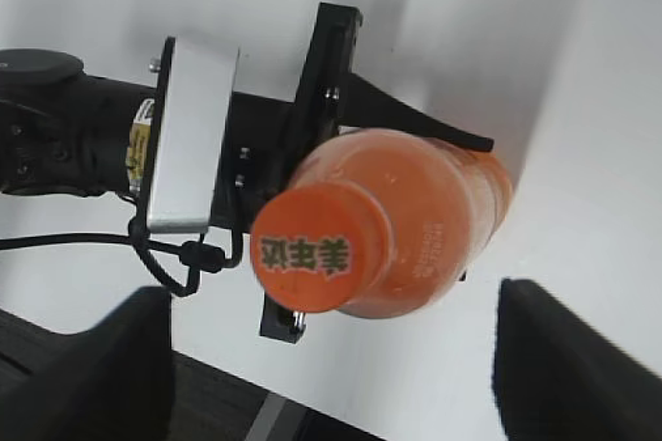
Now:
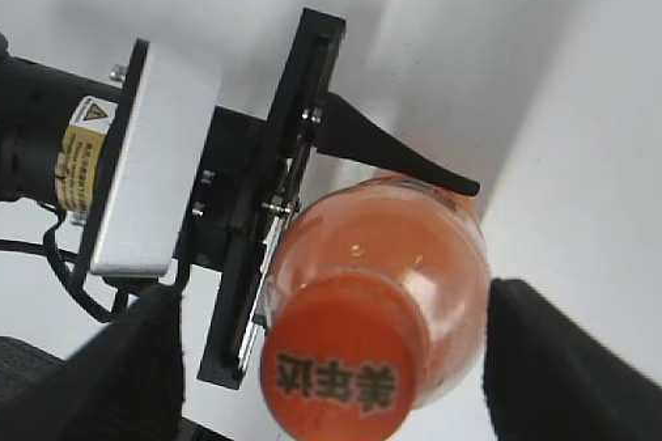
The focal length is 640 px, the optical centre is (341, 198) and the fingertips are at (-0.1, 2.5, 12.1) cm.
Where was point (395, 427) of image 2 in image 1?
[355, 291]
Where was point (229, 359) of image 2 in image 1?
[285, 316]
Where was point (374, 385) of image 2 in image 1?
[333, 253]
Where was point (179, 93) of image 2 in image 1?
[202, 74]
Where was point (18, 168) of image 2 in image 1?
[97, 163]
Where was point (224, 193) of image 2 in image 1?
[260, 165]
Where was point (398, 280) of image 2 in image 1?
[369, 190]
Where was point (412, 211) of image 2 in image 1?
[393, 143]
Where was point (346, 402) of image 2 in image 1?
[313, 269]
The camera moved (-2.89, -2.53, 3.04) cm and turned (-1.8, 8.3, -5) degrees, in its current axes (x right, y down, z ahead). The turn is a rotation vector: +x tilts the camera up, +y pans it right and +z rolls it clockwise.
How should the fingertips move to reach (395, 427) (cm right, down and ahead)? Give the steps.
Match in image 1: (355, 291)
Lens distortion: small
With the camera's turn undone = (355, 291) rotated by (1.8, -8.3, 5) degrees = (255, 268)
Shift in y = 268 - 427 = -159 px
Pixels from centre = 268 - 198 = 70 px
Depth = (focal length · move down - pixels from centre · move ahead) / shift = (640 · (-2.53) - 70 · 3.04) / (-159) = (-1619.2 - 212.8) / (-159) = -1832 / (-159) = 11.5 cm
Right of the camera = (x - centre x) · depth / focal length = (395 - 341) · 11.5 / 640 = 1.0 cm
Down from the camera = (y - centre y) · depth / focal length = (427 - 198) · 11.5 / 640 = 4.1 cm
From the fingertips = (right, down, depth) - fingertips = (1.0, 4.1, 11.5) - (-0.1, 2.5, 12.1) = (1.1, 1.6, -0.6) cm
Is that point where the fingertips would close? maybe
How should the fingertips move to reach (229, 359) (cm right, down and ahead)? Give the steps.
Match in image 1: (285, 316)
Lens distortion: small
With the camera's turn undone = (285, 316) rotated by (1.8, -8.3, 5) degrees = (181, 288)
Shift in y = 288 - 359 = -71 px
Pixels from centre = 288 - 198 = 90 px
Depth = (focal length · move down - pixels from centre · move ahead) / shift = (640 · (-2.53) - 90 · 3.04) / (-71) = (-1619.2 - 273.6) / (-71) = -1892.8 / (-71) = 26.7 cm
Right of the camera = (x - centre x) · depth / focal length = (229 - 341) · 26.7 / 640 = -4.7 cm
Down from the camera = (y - centre y) · depth / focal length = (359 - 198) · 26.7 / 640 = 6.7 cm
From the fingertips = (right, down, depth) - fingertips = (-4.7, 6.7, 26.7) - (-0.1, 2.5, 12.1) = (-4.6, 4.2, 14.6) cm
Is that point where the fingertips would close? no
